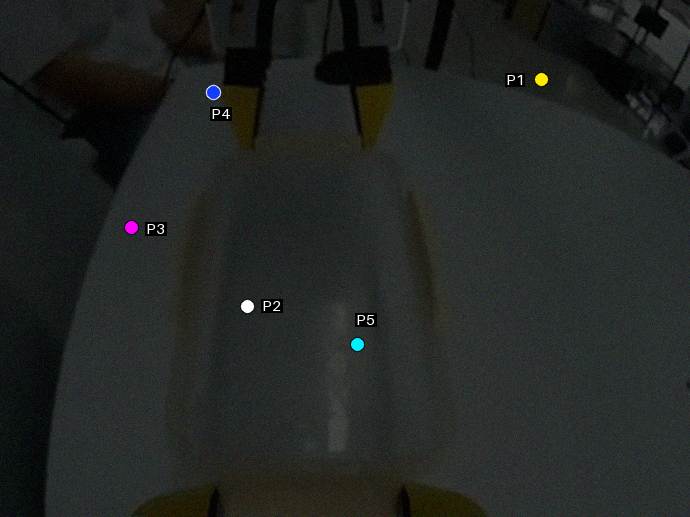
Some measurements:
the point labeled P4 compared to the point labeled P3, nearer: point labeled P3
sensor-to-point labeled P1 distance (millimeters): 2535
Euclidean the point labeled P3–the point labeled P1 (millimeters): 3368
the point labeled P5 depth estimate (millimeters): 181
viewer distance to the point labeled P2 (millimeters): 187
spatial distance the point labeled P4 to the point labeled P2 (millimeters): 338
